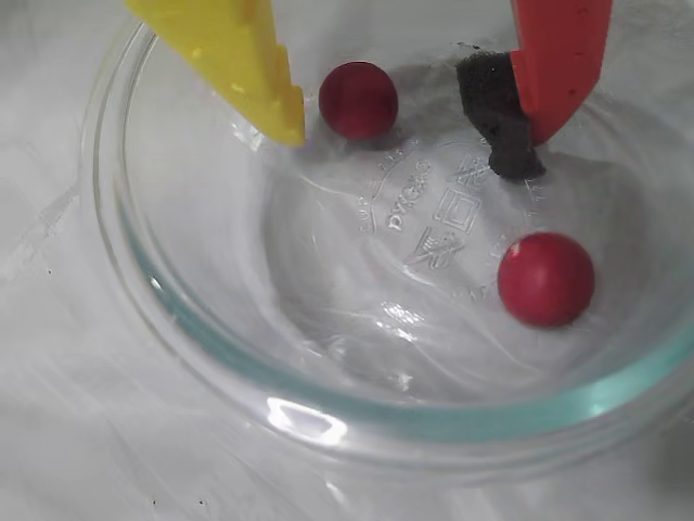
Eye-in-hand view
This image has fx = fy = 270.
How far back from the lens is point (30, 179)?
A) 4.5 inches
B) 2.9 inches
A) 4.5 inches
